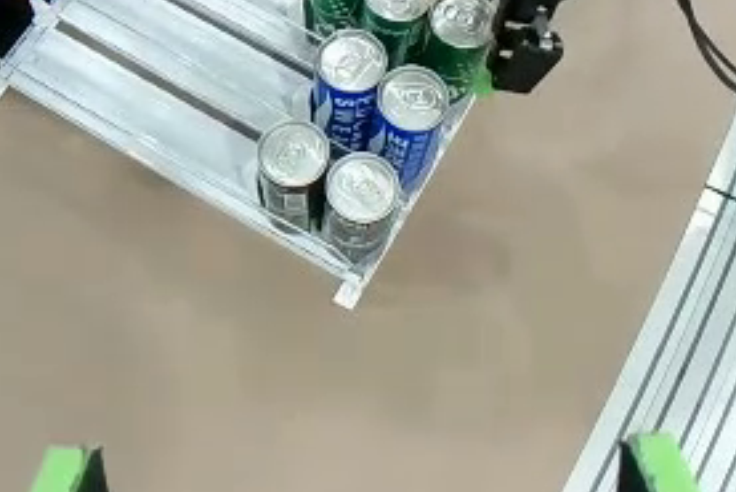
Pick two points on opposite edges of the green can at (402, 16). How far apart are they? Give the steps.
Real size ≈ 4.7 cm
Endpoints: (362, 13), (426, 19)
Apparent size = sqrt((426 - 362)^2 + (19 - 13)^2) = 64 px
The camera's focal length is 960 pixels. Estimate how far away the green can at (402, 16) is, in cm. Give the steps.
Depth = focal length * real size / apparent size = 960 * 4.7 / 64 = 70.5 cm
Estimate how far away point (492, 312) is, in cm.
76.5
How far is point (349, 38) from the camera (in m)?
0.689
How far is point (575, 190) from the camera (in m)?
0.810
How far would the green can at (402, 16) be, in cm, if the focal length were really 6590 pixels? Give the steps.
Depth = focal length * real size / apparent size = 6590 * 4.7 / 64 = 484.0 cm
